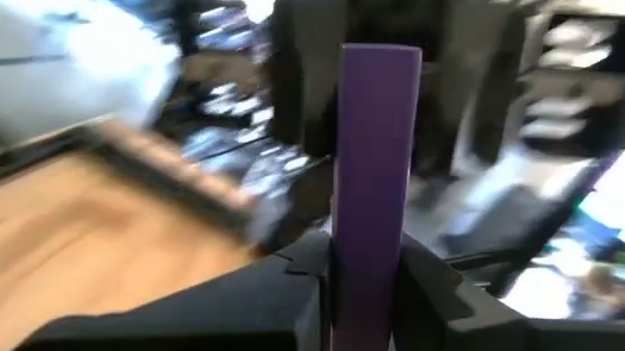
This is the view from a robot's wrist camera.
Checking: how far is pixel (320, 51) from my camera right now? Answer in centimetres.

14.7 centimetres

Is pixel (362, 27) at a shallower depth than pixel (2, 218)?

Yes

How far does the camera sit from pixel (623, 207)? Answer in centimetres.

266.4 centimetres

